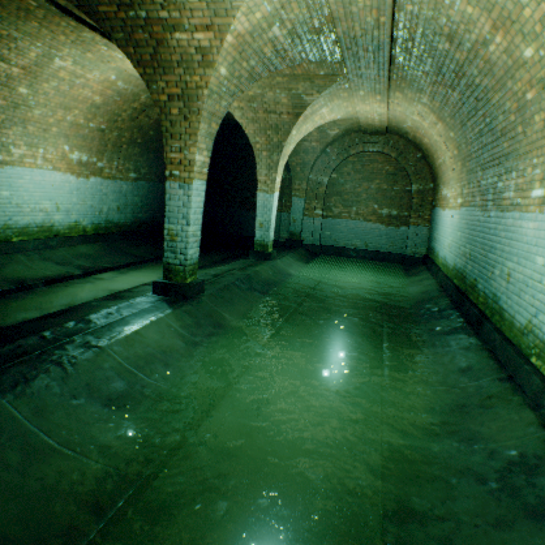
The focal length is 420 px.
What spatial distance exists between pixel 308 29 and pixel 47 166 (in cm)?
712

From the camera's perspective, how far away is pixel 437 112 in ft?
29.1

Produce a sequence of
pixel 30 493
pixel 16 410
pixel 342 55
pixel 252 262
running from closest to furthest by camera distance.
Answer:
pixel 30 493, pixel 16 410, pixel 342 55, pixel 252 262

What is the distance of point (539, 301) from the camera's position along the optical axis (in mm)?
4409

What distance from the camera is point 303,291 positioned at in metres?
9.63

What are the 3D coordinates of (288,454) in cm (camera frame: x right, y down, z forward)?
(14, 157, 370)

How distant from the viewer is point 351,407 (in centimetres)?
464

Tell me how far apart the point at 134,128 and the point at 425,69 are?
8.62 m

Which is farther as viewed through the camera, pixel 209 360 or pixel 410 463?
pixel 209 360

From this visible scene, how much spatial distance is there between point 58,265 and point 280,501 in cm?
849

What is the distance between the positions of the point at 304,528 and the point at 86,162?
1083 cm

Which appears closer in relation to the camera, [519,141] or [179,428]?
[179,428]

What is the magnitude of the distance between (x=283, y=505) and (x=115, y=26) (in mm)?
5996

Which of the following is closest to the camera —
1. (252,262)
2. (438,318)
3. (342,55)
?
(342,55)

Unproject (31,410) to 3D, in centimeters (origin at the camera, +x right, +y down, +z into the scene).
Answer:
(-189, 107, 335)

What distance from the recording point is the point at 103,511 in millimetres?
2717

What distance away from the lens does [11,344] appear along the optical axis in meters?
4.26

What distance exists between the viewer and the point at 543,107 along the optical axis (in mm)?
4378

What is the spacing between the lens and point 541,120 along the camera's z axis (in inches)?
177

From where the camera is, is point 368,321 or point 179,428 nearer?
point 179,428

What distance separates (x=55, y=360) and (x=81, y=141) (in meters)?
8.48

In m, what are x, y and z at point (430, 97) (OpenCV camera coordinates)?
(3.23, -3.58, 8.32)

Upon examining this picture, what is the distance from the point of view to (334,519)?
9.86 feet
